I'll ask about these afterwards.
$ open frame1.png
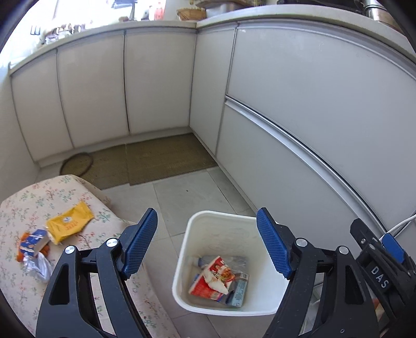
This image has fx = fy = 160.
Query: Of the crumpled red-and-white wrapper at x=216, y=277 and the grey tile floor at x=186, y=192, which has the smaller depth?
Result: the crumpled red-and-white wrapper
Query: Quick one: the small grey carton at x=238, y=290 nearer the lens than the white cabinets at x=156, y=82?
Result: yep
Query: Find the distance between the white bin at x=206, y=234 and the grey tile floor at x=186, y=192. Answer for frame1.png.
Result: 0.36 meters
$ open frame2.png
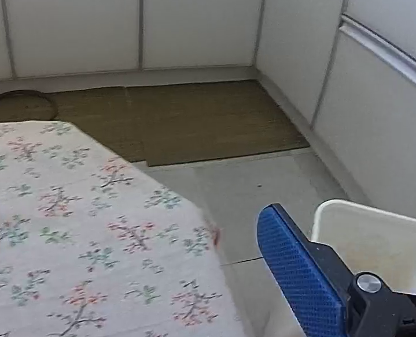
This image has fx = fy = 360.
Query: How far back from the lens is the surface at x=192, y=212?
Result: 0.46 meters
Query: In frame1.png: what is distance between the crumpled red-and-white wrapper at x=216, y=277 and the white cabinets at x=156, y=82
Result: 0.94 meters
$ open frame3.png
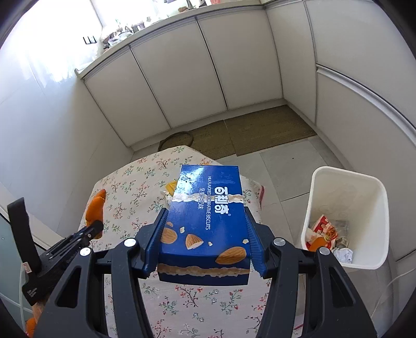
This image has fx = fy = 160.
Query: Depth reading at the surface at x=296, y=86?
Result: 0.68 meters
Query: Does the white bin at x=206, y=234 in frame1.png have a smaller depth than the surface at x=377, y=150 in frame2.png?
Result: yep
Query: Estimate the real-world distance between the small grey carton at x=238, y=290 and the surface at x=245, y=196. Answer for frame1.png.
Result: 0.42 meters
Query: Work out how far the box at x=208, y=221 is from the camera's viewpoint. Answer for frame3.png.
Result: 0.11 meters
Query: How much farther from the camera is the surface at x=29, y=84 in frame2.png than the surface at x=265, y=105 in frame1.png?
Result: 0.58 meters
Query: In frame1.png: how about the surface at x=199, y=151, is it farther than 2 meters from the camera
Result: nope
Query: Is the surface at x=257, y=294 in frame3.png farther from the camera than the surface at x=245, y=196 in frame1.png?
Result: nope
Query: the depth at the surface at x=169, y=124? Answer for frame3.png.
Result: 1.04 meters
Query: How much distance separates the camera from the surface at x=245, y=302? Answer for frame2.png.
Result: 0.65 meters
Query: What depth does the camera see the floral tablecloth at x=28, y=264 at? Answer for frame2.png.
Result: 0.35 meters
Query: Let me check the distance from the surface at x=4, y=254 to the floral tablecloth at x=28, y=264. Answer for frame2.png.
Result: 0.03 meters
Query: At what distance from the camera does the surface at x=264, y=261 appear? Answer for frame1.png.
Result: 0.36 meters
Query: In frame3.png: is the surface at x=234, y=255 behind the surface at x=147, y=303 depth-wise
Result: nope
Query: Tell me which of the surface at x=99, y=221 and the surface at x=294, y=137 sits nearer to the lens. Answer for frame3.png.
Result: the surface at x=99, y=221
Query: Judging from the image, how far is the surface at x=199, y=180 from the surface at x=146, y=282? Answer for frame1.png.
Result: 0.58 meters
